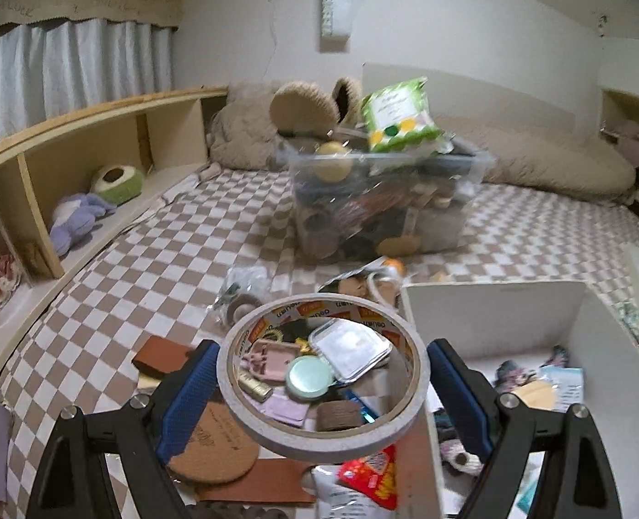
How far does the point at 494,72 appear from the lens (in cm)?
87.9

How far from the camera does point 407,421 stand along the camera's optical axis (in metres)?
0.079

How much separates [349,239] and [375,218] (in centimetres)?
5.9

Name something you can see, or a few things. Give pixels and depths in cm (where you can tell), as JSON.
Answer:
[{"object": "wooden shelf", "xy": [50, 172]}, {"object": "red packet", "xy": [370, 474], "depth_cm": 18.4}, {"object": "cork coaster", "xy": [214, 447], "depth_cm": 19.1}, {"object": "open white box", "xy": [498, 319], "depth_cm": 26.2}, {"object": "clear case", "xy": [352, 351]}, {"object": "full clear bin", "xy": [379, 200]}]

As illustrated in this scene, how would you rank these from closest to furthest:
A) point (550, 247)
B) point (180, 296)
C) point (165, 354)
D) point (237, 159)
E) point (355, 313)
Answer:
point (355, 313)
point (165, 354)
point (180, 296)
point (550, 247)
point (237, 159)

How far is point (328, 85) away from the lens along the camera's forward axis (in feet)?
3.418

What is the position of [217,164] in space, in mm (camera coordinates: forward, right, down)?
(880, -350, -325)

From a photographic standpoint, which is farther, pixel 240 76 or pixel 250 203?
pixel 240 76

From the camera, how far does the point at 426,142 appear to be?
35.8cm

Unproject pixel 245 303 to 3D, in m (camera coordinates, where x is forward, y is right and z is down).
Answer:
(0.318, -0.086, 0.051)

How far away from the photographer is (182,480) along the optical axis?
6.34 inches

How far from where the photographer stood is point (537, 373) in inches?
9.79

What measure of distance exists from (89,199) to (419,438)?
2.533ft

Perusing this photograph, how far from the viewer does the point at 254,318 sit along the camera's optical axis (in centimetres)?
12.8

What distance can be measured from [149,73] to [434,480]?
136.7cm

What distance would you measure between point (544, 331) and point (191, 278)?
21.00 inches

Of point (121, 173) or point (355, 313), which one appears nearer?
point (355, 313)

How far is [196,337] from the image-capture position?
1.085 feet
